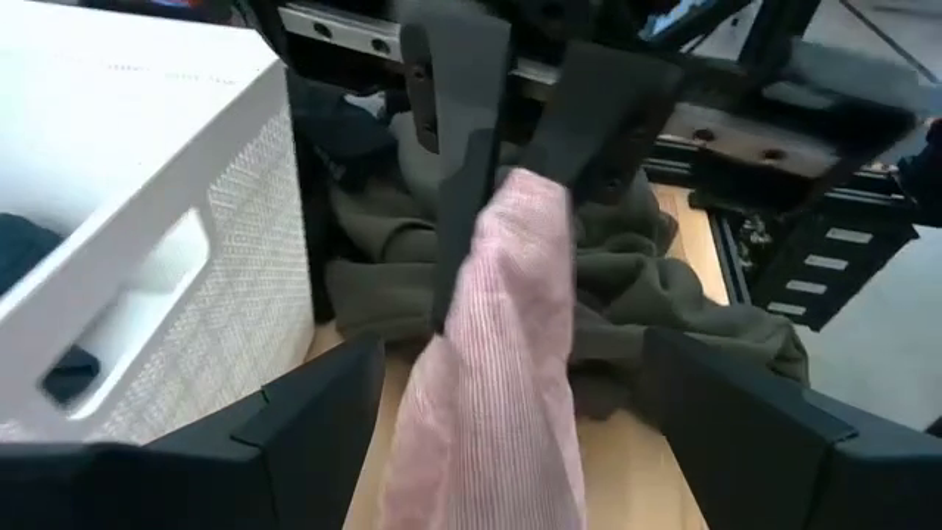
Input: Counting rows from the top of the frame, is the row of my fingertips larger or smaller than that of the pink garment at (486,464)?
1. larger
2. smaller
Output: 2.
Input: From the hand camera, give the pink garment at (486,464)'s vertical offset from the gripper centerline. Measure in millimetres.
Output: 15 mm down
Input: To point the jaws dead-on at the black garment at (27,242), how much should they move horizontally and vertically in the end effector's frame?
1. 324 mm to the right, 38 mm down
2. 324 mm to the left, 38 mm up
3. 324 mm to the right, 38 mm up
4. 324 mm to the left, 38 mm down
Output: 4.
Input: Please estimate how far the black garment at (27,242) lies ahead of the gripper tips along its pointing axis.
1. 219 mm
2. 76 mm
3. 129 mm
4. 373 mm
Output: 1.
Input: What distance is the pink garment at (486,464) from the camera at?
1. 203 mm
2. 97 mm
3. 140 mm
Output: 2.
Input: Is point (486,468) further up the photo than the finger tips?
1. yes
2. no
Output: 2.
